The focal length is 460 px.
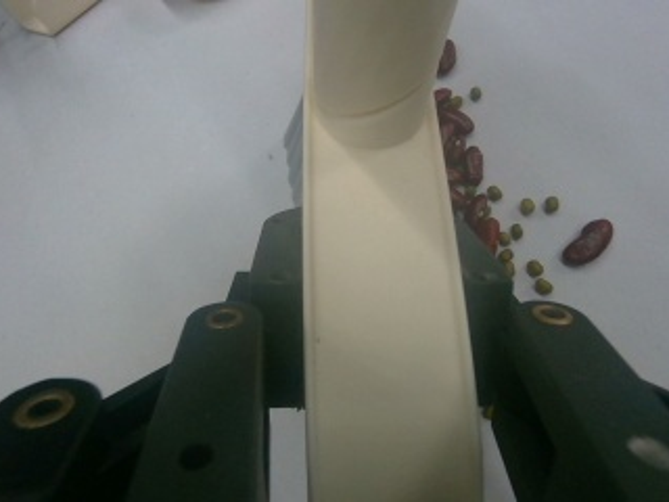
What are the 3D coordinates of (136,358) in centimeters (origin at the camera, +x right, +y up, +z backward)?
(-7.8, -4.3, -17.8)

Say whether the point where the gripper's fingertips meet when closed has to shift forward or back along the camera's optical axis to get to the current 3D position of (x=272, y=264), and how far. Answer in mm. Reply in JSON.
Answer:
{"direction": "back", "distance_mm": 26}

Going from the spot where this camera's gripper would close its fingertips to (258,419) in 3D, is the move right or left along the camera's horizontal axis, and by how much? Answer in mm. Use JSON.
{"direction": "left", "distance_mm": 16}

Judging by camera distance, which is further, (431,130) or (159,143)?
(159,143)

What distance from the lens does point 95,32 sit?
261 millimetres

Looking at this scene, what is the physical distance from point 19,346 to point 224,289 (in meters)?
0.10

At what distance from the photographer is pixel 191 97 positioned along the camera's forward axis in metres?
0.22

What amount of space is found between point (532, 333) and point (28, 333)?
0.21m

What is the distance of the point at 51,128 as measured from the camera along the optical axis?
0.24 metres

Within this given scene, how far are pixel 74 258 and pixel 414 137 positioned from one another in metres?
0.18

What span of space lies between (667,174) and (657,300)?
4.4 centimetres

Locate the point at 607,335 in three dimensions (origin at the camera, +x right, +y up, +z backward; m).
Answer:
(0.083, -0.026, -0.139)

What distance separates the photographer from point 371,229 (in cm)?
8.2

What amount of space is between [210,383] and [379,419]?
26 millimetres

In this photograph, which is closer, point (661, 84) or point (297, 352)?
point (297, 352)

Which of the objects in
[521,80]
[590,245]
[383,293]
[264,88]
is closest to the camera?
[383,293]

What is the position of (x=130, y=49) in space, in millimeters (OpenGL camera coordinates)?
(-112, 111, -247)

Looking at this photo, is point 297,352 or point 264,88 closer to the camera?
point 297,352

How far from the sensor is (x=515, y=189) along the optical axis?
0.534 ft

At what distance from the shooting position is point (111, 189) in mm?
213

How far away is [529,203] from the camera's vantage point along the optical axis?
157mm

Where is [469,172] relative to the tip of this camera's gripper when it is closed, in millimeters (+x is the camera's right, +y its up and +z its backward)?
(42, 35, -53)

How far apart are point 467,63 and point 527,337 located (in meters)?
0.15

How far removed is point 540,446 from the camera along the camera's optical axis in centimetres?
6.5

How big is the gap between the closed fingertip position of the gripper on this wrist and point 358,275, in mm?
34

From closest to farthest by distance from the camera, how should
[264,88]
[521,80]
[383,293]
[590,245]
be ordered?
[383,293], [590,245], [521,80], [264,88]

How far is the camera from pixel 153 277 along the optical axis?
0.19 meters
